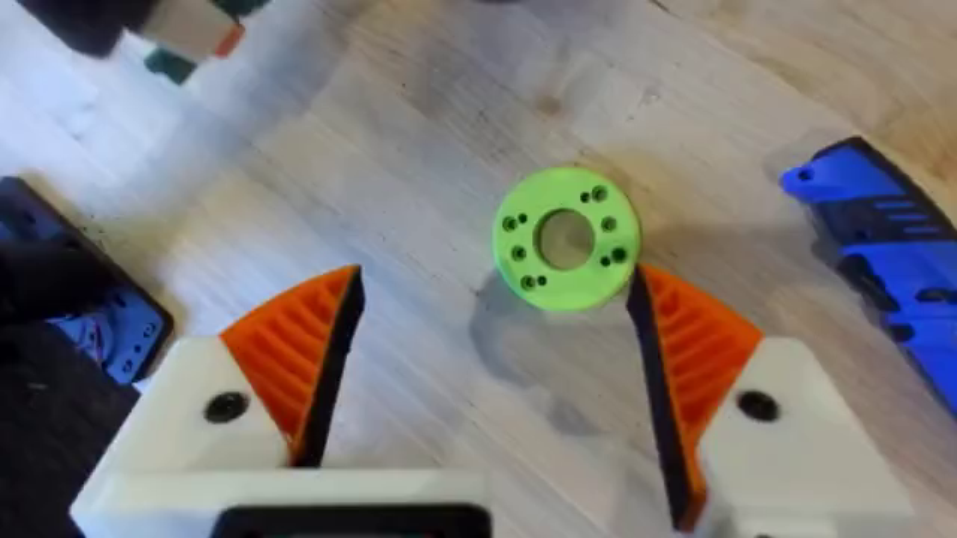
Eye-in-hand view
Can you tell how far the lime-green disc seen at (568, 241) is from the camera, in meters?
0.344 meters
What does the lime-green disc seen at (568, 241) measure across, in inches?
3.4 inches
